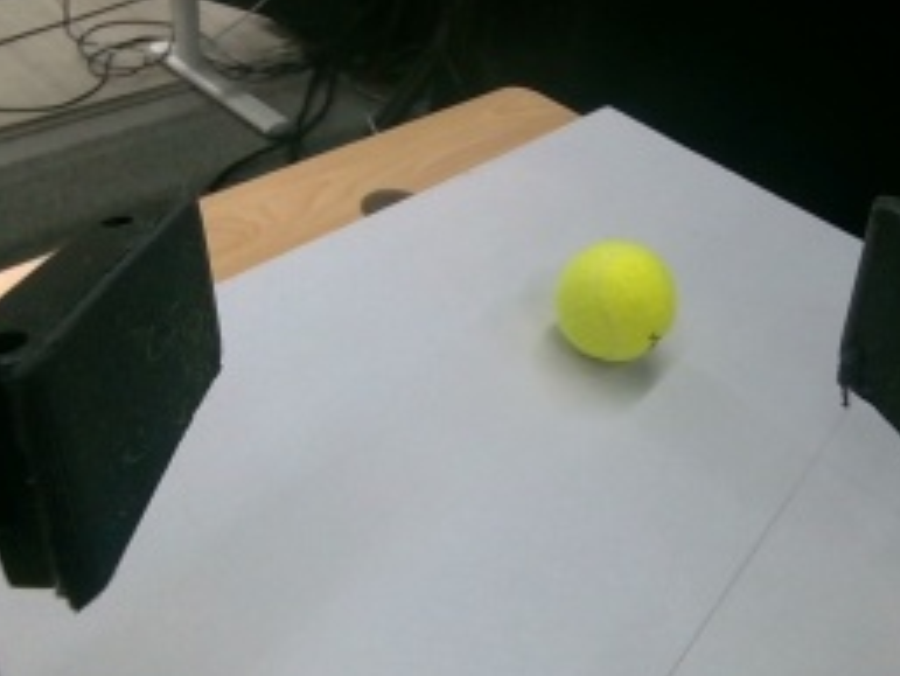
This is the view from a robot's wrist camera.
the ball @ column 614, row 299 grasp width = 65 millimeters.
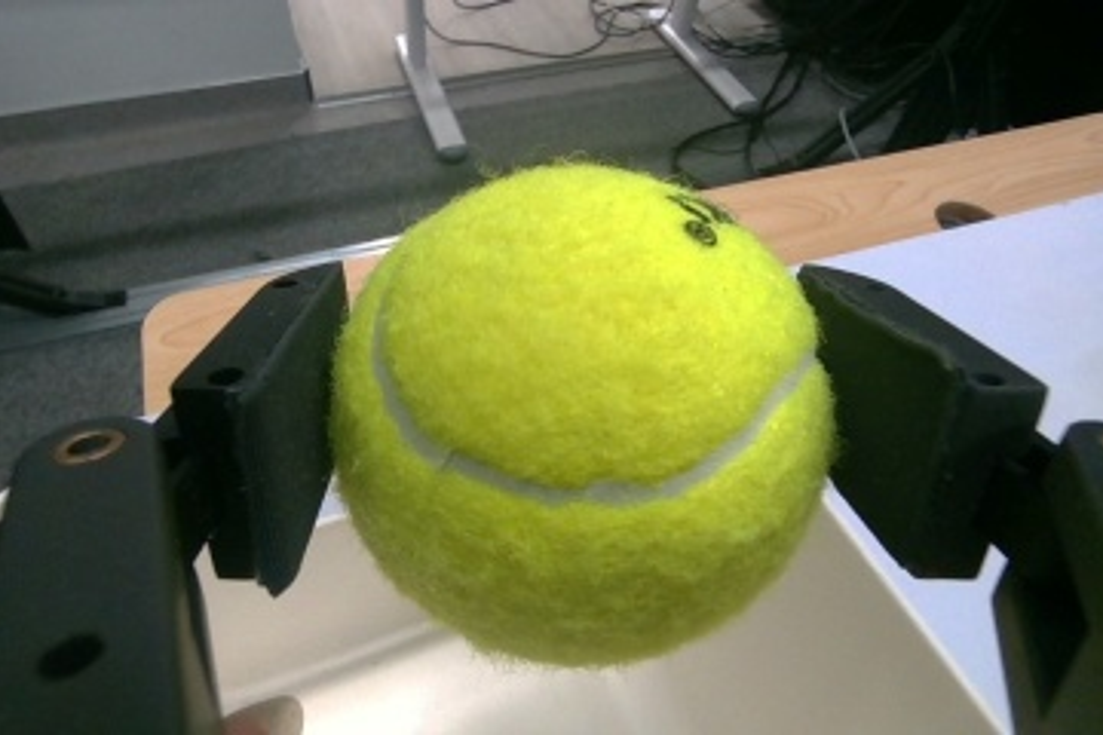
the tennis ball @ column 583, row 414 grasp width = 55 millimeters.
